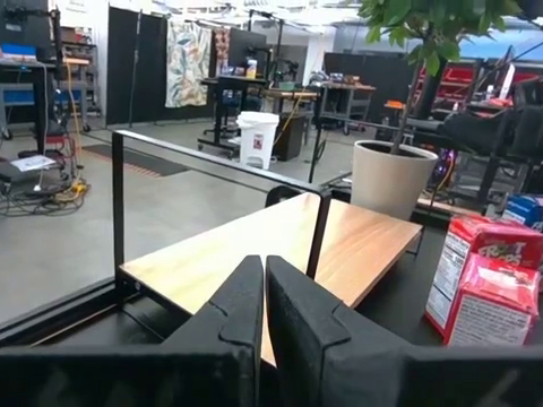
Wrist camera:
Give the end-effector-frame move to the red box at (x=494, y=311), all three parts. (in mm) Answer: Right 218 mm, down 137 mm, forward 168 mm.
